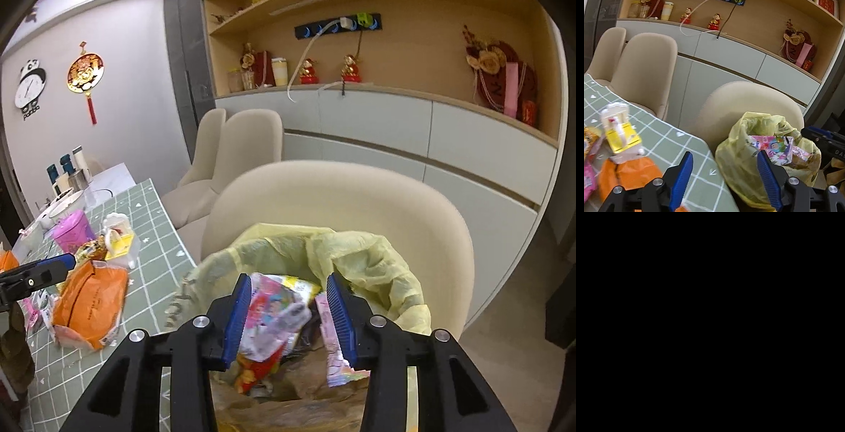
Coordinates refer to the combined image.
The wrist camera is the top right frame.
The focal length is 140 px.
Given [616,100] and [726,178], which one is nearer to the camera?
[726,178]

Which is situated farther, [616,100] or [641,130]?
[616,100]

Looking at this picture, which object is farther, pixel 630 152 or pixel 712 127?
pixel 712 127

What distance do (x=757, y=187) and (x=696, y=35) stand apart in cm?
85.4

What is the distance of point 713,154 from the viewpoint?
313 millimetres

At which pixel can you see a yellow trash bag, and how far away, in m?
[749,158], 0.221 m

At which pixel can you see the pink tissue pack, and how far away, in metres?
(770,146), 0.285 metres

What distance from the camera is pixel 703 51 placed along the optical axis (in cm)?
84.3

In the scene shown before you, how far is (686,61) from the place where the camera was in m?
0.895

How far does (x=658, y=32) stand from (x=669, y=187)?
3.342 ft

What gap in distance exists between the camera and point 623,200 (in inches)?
2.09

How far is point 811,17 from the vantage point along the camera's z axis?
755 millimetres

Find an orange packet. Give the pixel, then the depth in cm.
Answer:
(633, 176), 15.3 cm

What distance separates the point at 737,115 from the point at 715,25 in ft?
2.896

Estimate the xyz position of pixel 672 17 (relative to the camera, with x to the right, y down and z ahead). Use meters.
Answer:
(-0.380, -0.783, 1.023)

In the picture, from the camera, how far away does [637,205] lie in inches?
2.30

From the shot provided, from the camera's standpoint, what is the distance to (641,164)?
183 millimetres

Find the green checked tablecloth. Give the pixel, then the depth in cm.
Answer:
(689,144), 27.8 cm

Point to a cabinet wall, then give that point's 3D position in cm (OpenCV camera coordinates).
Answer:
(749, 65), at (20.4, -24.7, 81.5)

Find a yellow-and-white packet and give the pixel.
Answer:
(619,134)

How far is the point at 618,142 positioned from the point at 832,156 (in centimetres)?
33.9

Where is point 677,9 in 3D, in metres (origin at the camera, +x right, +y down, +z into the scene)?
(-0.334, -0.843, 0.986)

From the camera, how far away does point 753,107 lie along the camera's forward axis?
14.07 inches
